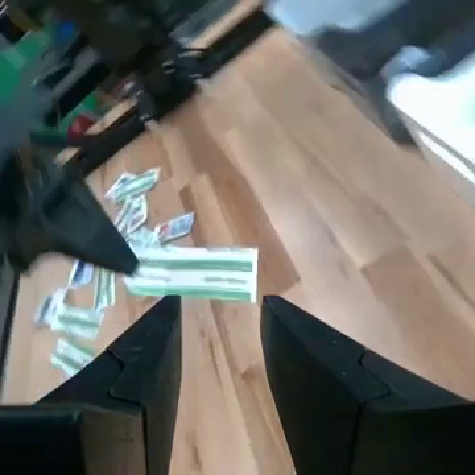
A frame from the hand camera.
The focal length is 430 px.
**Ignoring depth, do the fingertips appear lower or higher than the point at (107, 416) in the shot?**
In the shot, the fingertips appear higher than the point at (107, 416).

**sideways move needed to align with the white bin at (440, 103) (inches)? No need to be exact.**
Roughly 7 in to the right.

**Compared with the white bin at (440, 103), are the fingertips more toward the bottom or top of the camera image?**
The fingertips are nearer the bottom of the camera image than the white bin at (440, 103).

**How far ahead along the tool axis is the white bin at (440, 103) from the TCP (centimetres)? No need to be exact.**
Around 24 cm forward.

